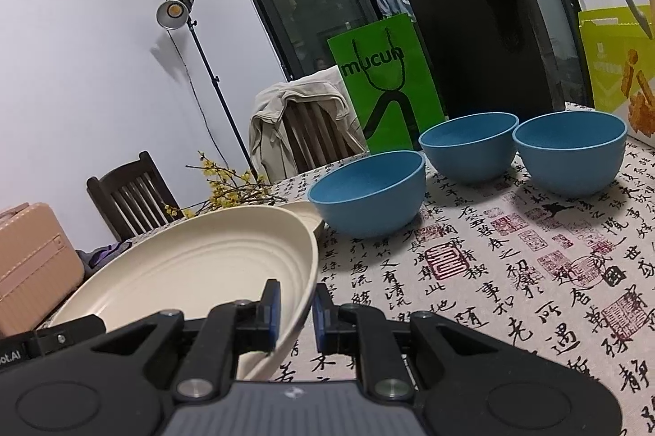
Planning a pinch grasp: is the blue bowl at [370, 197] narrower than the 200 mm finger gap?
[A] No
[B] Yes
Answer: [B]
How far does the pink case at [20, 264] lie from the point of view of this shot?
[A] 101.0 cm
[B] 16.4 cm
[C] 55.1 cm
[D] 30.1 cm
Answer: [C]
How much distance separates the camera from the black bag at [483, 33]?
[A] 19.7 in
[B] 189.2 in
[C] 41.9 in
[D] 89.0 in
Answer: [A]
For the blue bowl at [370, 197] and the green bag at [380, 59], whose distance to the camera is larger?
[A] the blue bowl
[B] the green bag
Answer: [B]
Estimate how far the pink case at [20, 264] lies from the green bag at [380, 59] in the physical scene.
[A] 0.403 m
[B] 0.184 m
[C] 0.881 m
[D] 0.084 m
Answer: [C]
